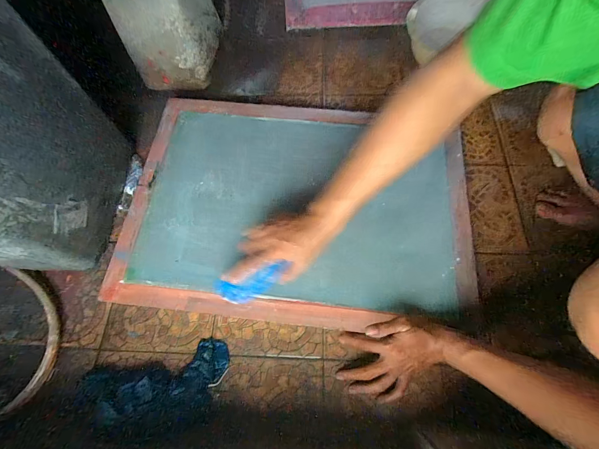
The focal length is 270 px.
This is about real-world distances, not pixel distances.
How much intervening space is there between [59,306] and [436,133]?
0.704 meters

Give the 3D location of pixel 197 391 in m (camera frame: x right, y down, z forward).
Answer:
(-0.164, 0.268, 0.433)

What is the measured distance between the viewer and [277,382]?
0.449m

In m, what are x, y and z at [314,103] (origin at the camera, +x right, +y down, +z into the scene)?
(0.036, -0.298, 0.666)

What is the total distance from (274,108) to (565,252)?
64.0cm

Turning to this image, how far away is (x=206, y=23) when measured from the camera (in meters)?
0.659

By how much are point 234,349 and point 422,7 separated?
84.4 cm

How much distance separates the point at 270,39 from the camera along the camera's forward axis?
0.757 meters

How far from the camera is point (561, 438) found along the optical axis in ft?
0.845

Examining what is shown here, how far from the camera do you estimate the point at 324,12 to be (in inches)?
27.06

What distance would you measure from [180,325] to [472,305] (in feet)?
1.680

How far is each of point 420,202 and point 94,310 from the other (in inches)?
25.85

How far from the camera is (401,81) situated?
25.72 inches

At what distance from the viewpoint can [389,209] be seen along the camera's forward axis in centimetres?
51.8

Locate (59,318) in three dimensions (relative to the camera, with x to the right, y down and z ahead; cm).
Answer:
(-43.9, 17.2, 49.3)

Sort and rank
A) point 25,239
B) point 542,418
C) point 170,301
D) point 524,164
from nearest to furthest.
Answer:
point 542,418, point 25,239, point 170,301, point 524,164

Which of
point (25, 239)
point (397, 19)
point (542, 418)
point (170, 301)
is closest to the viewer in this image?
point (542, 418)

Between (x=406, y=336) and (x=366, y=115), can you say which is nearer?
(x=406, y=336)

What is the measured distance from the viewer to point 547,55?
21.5 cm

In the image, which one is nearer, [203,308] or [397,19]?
[203,308]

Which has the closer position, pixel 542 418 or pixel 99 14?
pixel 542 418

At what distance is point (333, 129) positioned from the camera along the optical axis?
1.911 ft

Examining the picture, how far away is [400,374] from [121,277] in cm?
51.2
